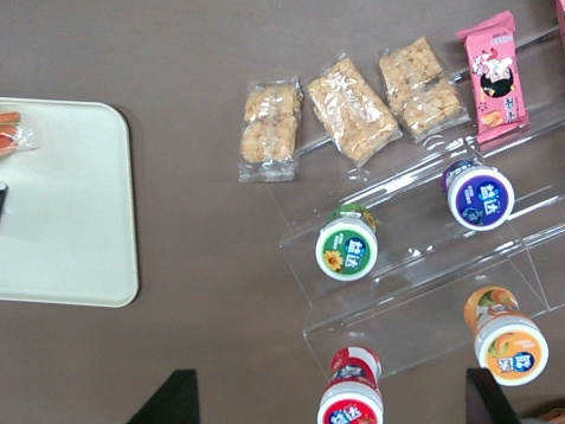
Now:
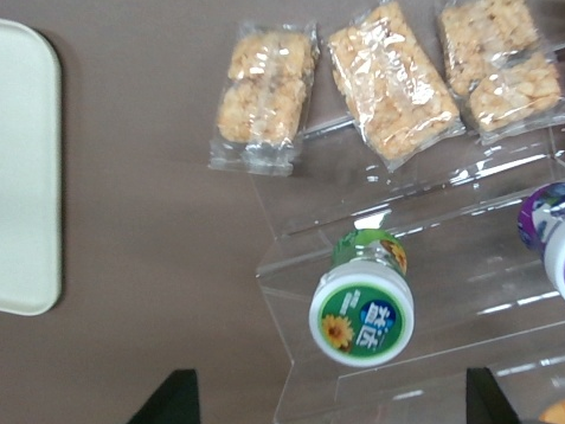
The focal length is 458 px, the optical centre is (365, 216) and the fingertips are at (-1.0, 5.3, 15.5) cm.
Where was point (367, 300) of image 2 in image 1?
[348, 238]
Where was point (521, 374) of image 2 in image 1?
[451, 278]
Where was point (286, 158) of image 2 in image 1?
[289, 168]
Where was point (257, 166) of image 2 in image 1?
[271, 176]
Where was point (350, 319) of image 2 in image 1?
[339, 251]
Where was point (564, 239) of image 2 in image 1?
[453, 188]
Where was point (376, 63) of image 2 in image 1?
[340, 99]
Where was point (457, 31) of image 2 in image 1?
[390, 71]
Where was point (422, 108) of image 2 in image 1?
[373, 124]
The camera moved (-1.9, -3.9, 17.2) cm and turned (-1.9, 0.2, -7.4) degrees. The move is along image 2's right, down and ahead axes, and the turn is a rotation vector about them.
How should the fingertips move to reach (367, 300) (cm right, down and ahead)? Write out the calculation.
In image 1: (348, 238)
Lens distortion: small
Corrected for the turn = (348, 238) rotated by (1.9, -0.2, 7.4) degrees = (345, 220)
Parallax in y = 220 - 300 = -80 px
Pixels from centre = 220 - 216 = 4 px
Depth = (focal length × move down - pixels from centre × move ahead) / parallax = (458 × (-3.9) - 4 × 17.2) / (-80) = (-1786.2 - 68.8) / (-80) = -1855 / (-80) = 23.2 cm
Right of the camera = (x - centre x) × depth / focal length = (367 - 365) × 23.2 / 458 = 0.1 cm
Down from the camera = (y - centre y) × depth / focal length = (300 - 216) × 23.2 / 458 = 4.3 cm
From the fingertips = (right, down, depth) - fingertips = (0.1, 4.3, 23.2) - (-1.0, 5.3, 15.5) = (1.1, -1.0, 7.7) cm
Between the fingers? no
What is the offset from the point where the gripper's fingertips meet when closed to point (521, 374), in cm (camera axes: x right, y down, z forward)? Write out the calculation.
In image 1: (451, 278)
Lens distortion: small
Corrected for the turn = (451, 278) rotated by (1.9, -0.2, 7.4) degrees = (441, 273)
Parallax in y = 273 - 374 = -101 px
Pixels from centre = 273 - 216 = 57 px
Depth = (focal length × move down - pixels from centre × move ahead) / parallax = (458 × (-3.9) - 57 × 17.2) / (-101) = (-1786.2 - 980.4) / (-101) = -2766.6 / (-101) = 27.4 cm
Right of the camera ≈ 9.4 cm
Down from the camera ≈ 9.6 cm
From the fingertips = (right, down, depth) - fingertips = (9.4, 9.6, 27.4) - (-1.0, 5.3, 15.5) = (10.4, 4.3, 11.9) cm
Between the fingers? no
